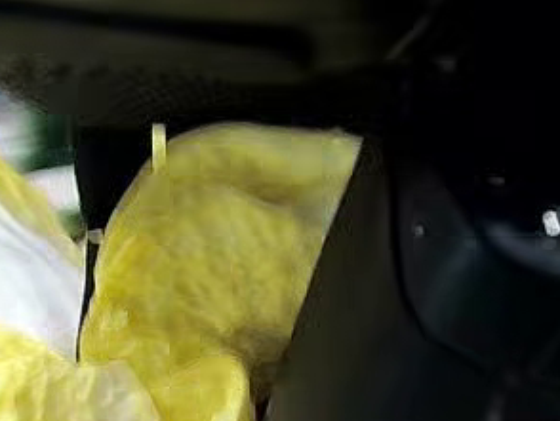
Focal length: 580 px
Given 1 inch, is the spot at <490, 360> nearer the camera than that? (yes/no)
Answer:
no
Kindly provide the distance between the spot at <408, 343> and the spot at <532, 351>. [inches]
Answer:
about 0.4 inches
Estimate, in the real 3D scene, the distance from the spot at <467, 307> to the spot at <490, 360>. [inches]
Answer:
about 0.3 inches
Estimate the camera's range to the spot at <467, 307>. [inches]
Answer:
about 2.1 inches
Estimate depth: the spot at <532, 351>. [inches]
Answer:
about 2.1 inches
